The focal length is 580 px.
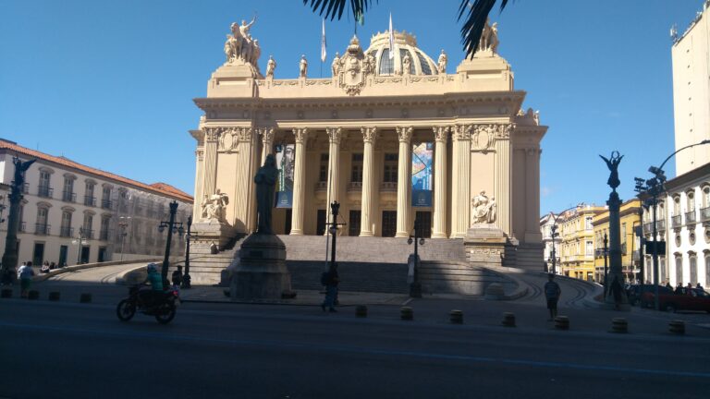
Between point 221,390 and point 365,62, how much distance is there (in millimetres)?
39202

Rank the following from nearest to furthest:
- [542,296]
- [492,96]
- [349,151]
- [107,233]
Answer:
1. [542,296]
2. [492,96]
3. [349,151]
4. [107,233]

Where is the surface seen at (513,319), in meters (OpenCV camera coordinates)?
(4.28, 3.23, 15.54)

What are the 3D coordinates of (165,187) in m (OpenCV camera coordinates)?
(-25.81, -1.57, 78.12)

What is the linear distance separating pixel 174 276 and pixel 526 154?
30.5 meters

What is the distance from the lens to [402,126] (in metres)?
42.6

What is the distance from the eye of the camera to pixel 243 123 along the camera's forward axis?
4447 cm

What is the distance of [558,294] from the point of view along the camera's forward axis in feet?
59.9

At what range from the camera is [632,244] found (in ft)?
189

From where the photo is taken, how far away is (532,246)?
143 ft

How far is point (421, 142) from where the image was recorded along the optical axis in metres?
45.6

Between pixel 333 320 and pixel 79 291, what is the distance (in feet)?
49.8

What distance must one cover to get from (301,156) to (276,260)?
942 inches

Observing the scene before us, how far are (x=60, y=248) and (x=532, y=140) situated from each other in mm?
43953

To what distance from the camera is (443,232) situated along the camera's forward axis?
40688 mm

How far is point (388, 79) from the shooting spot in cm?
4269

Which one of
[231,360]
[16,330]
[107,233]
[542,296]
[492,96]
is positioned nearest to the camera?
[231,360]

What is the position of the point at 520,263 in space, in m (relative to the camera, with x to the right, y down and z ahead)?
(11.71, 4.53, 40.59)

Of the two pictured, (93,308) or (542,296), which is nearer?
(93,308)

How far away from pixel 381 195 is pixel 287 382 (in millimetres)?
39825

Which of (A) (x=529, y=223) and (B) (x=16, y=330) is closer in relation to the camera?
(B) (x=16, y=330)

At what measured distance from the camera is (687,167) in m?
55.4

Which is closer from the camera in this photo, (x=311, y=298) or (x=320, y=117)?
(x=311, y=298)
